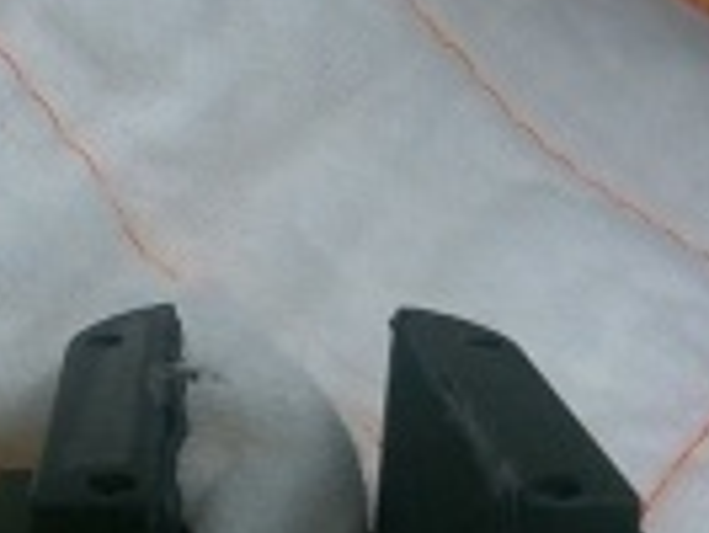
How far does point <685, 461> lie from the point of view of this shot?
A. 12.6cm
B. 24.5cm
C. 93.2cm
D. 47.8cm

A

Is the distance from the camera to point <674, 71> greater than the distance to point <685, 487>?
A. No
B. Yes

B

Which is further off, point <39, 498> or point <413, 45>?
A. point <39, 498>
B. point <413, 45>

B

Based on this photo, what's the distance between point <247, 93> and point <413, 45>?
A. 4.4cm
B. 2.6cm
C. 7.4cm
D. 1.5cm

B

